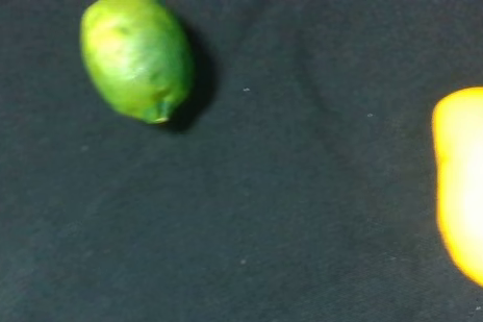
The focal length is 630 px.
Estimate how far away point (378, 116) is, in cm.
40.2
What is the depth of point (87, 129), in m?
0.43
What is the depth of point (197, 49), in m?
0.42
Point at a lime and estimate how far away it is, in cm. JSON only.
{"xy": [136, 58], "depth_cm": 36.7}
